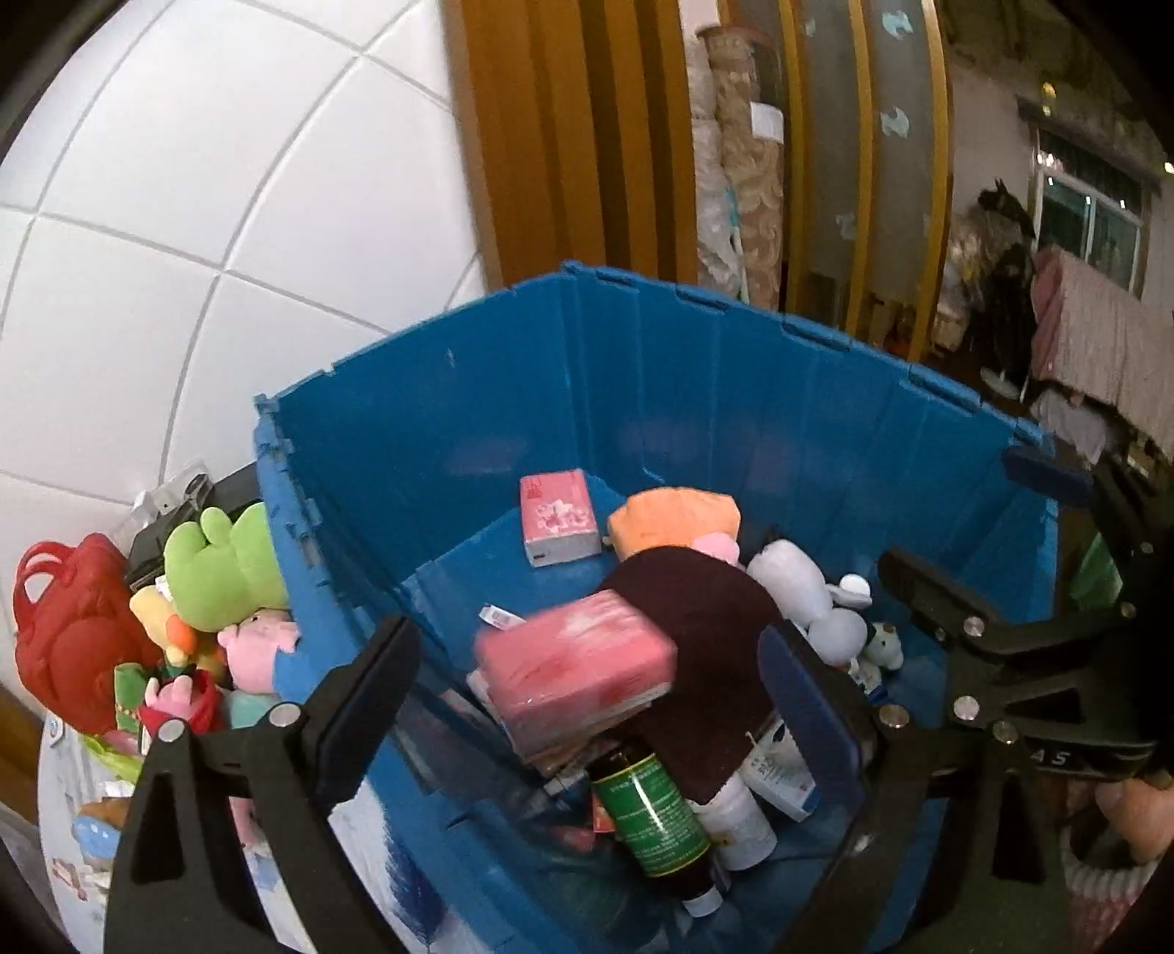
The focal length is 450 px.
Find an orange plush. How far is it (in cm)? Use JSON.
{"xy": [662, 514], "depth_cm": 42.2}
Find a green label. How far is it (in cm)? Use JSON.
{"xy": [642, 800], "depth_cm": 24.1}
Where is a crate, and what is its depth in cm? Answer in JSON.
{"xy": [393, 461], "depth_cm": 47.6}
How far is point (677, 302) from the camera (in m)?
0.408
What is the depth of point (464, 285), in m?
0.755
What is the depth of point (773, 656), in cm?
9.5
